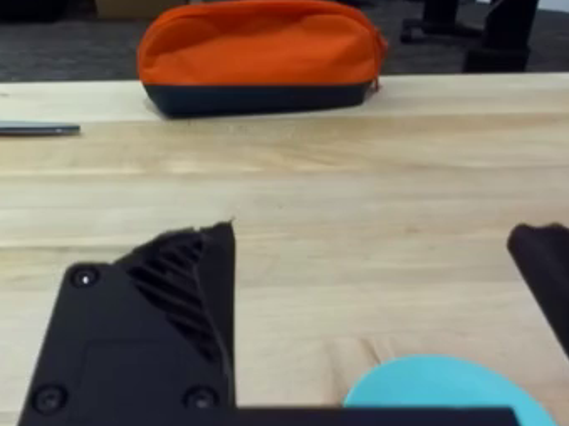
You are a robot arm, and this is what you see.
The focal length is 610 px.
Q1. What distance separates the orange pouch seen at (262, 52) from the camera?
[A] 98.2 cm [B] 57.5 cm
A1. [B] 57.5 cm

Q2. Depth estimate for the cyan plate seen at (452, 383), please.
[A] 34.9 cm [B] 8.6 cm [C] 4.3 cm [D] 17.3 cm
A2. [A] 34.9 cm

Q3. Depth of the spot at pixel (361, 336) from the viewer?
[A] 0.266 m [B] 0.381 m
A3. [B] 0.381 m

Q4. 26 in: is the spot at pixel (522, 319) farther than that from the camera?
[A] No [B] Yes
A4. [A] No

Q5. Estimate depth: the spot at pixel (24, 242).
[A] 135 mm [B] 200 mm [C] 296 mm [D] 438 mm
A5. [D] 438 mm

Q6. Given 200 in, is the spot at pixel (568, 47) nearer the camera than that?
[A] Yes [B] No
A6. [A] Yes

